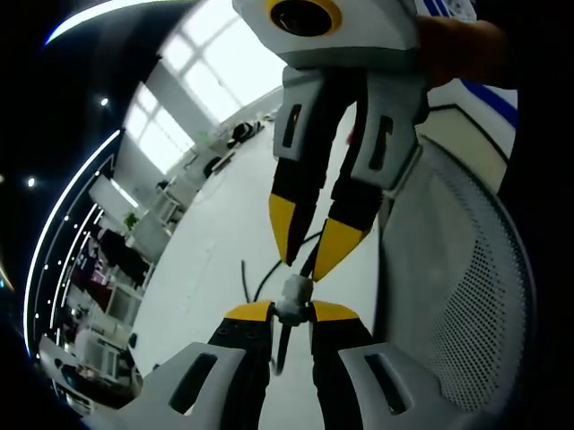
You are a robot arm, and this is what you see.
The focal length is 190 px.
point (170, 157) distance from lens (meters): 2.969
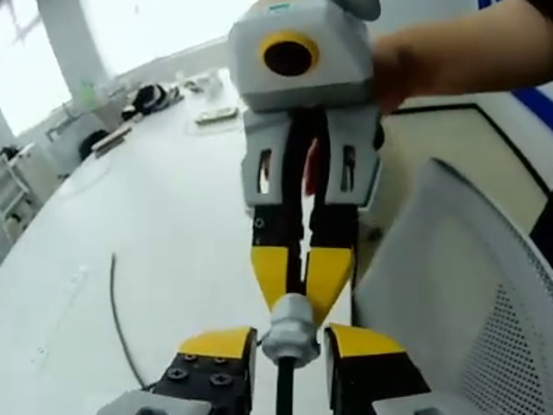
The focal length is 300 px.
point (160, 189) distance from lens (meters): 0.755
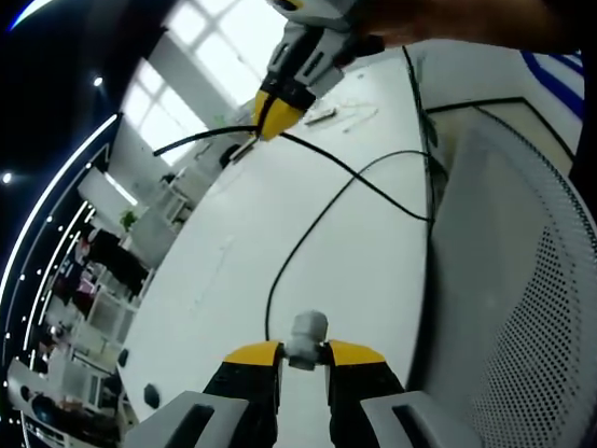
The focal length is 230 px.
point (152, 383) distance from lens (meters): 0.467
